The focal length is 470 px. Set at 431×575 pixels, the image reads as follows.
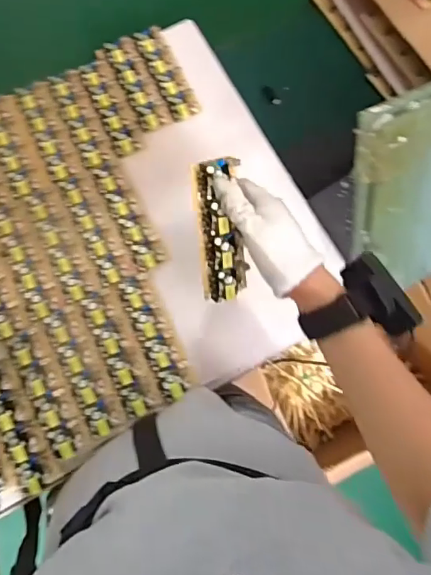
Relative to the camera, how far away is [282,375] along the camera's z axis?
3.949 feet

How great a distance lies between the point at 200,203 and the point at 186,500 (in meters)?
0.231

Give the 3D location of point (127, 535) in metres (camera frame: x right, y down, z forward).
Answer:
(-0.057, 0.142, 0.313)

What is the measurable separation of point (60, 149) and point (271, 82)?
16.50 inches

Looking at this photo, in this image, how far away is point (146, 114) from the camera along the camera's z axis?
551 millimetres

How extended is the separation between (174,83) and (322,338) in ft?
1.156

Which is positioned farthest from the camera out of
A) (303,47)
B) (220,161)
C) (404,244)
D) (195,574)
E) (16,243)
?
(303,47)

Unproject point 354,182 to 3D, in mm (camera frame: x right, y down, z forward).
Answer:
(137, -113, 498)

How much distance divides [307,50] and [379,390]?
562 millimetres

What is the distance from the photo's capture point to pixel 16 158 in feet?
1.667

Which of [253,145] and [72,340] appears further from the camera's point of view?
[253,145]

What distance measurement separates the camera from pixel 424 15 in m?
0.594

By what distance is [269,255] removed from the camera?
42.0 centimetres

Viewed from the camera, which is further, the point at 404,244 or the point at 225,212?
the point at 404,244

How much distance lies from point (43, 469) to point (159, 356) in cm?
16.5

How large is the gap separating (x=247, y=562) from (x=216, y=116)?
0.471 metres

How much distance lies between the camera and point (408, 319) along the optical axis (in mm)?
441

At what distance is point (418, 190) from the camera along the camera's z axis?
1.701ft

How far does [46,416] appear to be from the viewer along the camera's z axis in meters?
0.504

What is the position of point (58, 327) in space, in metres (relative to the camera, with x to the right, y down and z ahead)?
(-0.174, 0.040, 0.511)

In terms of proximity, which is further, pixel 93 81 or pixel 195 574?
pixel 93 81

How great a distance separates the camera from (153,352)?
53.6 cm

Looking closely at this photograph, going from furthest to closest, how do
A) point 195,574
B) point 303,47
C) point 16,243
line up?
point 303,47 > point 16,243 > point 195,574
